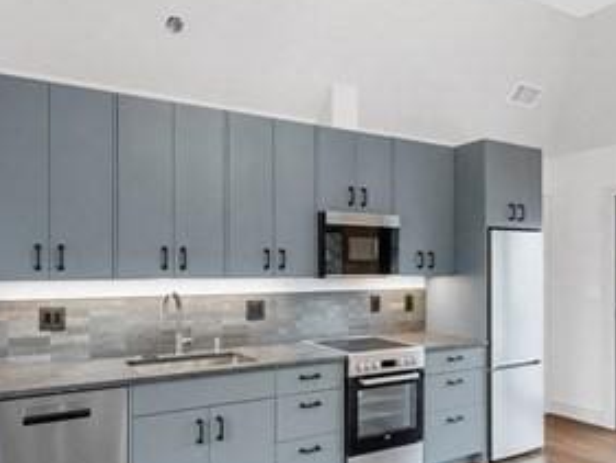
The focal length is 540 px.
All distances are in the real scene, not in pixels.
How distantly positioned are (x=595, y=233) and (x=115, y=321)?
425cm

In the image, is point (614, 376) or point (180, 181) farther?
point (614, 376)

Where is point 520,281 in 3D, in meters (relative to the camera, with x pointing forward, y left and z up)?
(4.22, -1.70, -0.41)

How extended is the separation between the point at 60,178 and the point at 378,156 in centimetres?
213

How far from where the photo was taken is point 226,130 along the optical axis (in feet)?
11.2

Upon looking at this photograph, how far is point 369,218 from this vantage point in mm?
3841

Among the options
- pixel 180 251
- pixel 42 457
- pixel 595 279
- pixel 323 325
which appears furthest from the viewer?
pixel 595 279

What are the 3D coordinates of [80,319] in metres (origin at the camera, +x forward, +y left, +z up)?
(3.25, 1.36, -0.54)

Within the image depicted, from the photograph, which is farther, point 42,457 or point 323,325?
point 323,325

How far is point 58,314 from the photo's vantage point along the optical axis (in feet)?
10.4

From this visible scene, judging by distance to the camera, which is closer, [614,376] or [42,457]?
[42,457]

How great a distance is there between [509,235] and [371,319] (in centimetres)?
127

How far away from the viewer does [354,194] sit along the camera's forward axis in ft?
12.7

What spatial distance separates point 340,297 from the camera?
4214 mm

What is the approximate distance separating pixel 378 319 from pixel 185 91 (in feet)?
7.42

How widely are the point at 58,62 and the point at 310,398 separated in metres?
2.44

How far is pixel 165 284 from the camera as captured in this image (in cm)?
352

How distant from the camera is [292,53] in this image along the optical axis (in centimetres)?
362

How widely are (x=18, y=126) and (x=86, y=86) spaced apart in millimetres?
550

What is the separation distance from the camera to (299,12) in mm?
3413

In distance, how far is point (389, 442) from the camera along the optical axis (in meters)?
3.46

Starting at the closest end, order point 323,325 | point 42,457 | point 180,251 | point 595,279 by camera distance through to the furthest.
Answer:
point 42,457 → point 180,251 → point 323,325 → point 595,279

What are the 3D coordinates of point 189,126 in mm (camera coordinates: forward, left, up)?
(3283, 699, 615)
